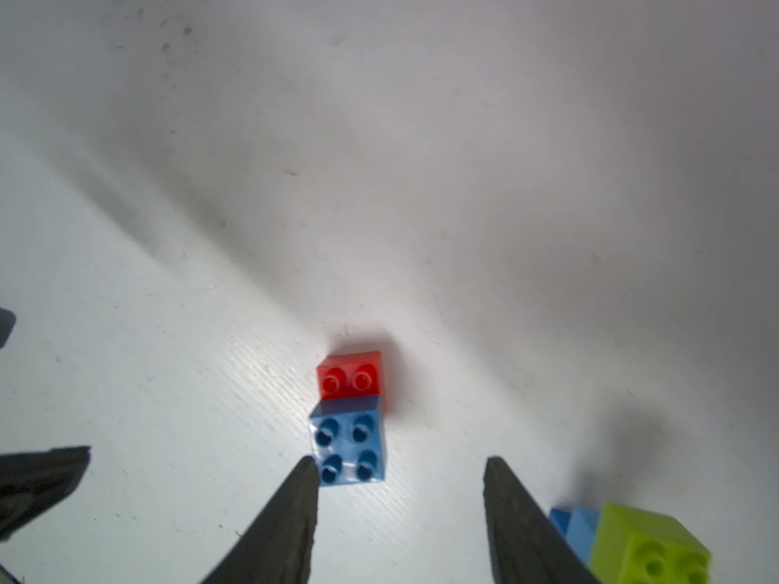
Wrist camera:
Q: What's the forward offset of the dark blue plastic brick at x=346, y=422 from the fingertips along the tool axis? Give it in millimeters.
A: 44 mm.
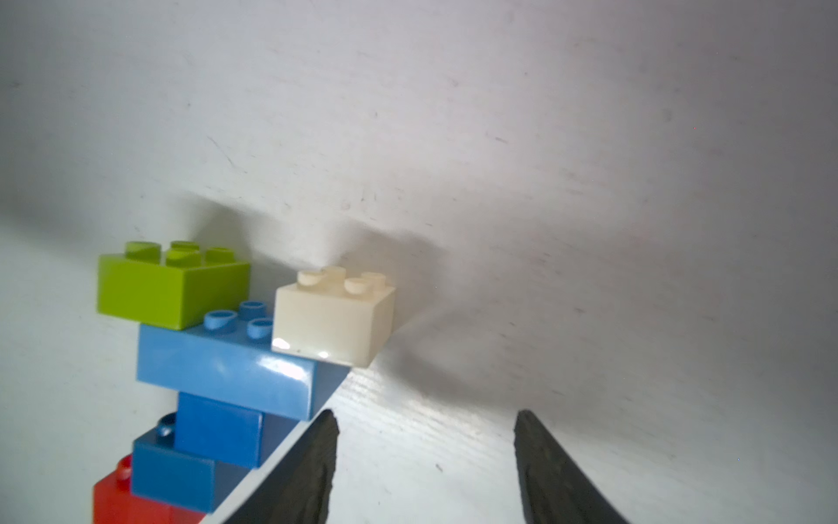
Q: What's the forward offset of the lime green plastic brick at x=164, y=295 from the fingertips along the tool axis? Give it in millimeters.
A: 20 mm.
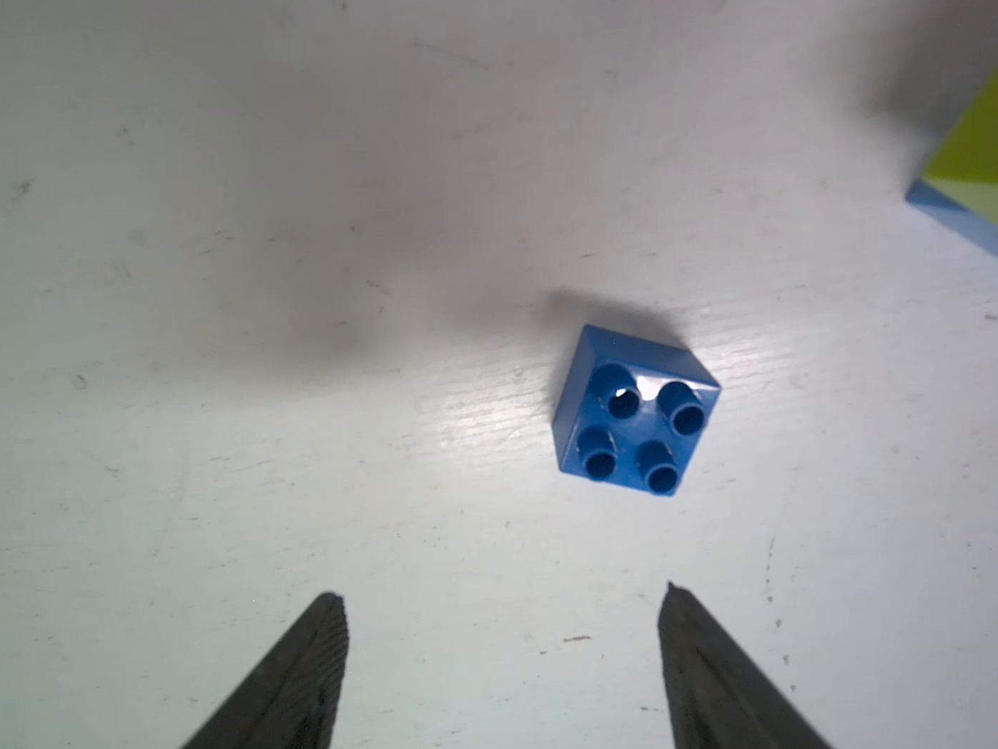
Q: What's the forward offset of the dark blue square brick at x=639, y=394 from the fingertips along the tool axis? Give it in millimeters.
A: 29 mm.
